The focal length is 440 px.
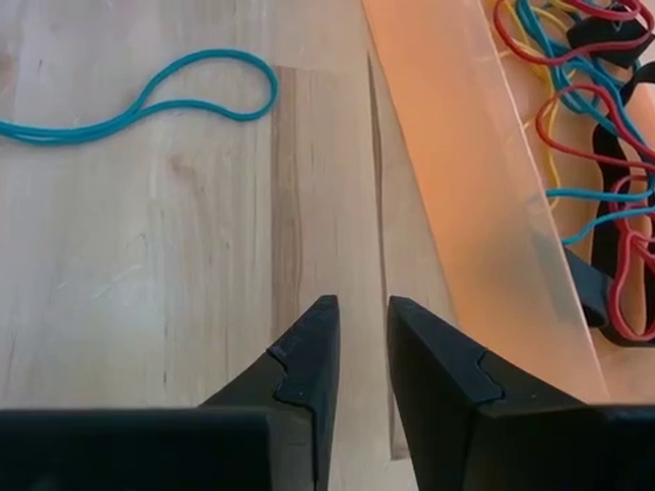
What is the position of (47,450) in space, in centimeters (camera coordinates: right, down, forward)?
(-2.2, 1.6, 3.5)

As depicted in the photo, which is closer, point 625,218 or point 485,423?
point 485,423

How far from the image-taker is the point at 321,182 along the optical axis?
0.583 ft

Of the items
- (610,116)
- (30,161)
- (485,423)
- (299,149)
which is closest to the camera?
(485,423)

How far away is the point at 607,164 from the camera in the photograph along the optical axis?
0.698 feet

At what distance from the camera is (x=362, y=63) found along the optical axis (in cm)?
19.6

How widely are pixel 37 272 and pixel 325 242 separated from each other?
0.10 meters

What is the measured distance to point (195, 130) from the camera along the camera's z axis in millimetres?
166

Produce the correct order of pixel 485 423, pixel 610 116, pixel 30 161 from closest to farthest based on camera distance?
pixel 485 423, pixel 30 161, pixel 610 116

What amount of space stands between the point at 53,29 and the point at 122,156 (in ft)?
0.17

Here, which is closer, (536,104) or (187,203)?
(187,203)

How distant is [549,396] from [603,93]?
0.20 m

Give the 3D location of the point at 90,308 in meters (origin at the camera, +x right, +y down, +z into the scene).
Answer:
(-0.076, 0.020, 0.143)

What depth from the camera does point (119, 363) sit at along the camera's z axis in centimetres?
14.2

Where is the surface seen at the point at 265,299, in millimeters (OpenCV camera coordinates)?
(-22, 19, 161)

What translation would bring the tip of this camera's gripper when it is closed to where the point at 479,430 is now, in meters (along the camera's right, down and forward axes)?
(0.010, 0.007, -0.048)

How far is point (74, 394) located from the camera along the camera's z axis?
0.14 metres

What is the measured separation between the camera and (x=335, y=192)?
17.8cm

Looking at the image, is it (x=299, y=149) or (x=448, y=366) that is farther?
(x=299, y=149)

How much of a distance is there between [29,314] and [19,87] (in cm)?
7.7

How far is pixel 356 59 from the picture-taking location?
0.640 ft

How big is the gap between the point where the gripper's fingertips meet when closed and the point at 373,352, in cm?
6.5

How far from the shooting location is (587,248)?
0.667 feet

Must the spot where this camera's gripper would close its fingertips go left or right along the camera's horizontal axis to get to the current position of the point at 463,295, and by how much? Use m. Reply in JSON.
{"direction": "right", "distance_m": 0.045}

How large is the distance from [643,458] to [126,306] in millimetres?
144

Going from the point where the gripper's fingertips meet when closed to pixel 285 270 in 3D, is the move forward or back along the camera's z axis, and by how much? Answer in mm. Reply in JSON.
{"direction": "forward", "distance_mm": 57}

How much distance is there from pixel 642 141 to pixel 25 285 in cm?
25.8
